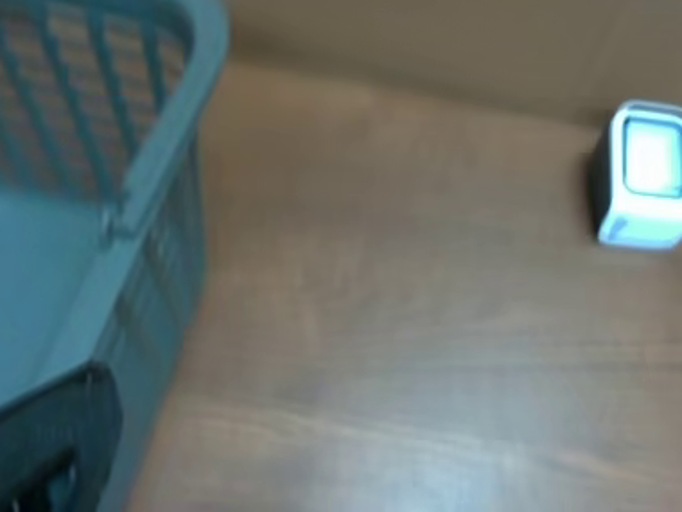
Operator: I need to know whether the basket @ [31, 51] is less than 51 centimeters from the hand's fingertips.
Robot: Yes.
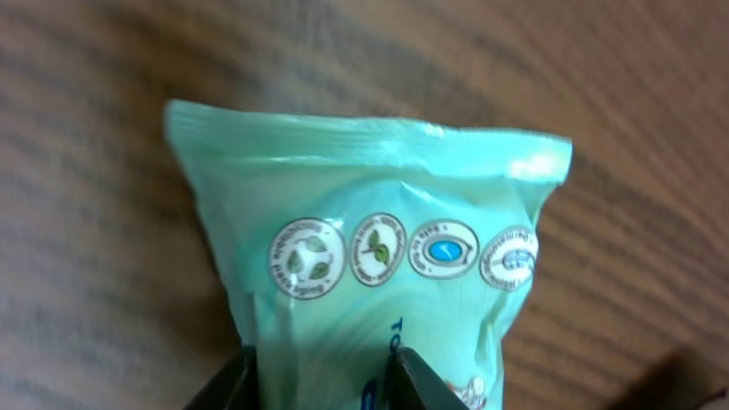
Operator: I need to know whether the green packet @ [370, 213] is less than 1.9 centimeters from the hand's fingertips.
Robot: No.
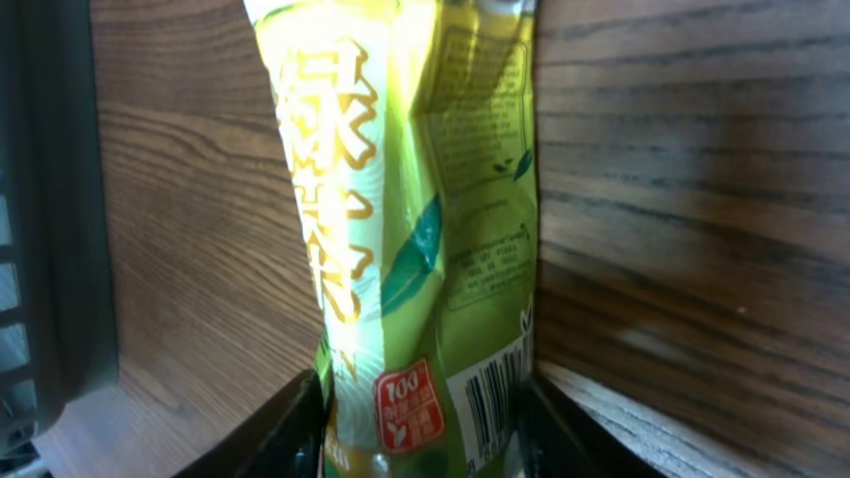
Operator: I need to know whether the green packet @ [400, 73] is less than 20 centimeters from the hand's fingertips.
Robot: Yes.
